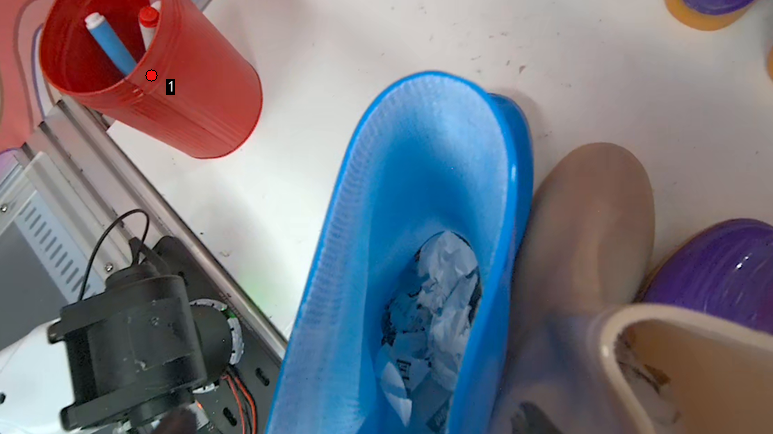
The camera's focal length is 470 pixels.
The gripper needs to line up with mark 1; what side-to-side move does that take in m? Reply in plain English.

Taken left-right from the claw, mark 1 is located 0.142 metres left.

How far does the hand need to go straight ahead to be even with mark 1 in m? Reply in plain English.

To be level with mark 1, the gripper must still advance 0.248 metres.

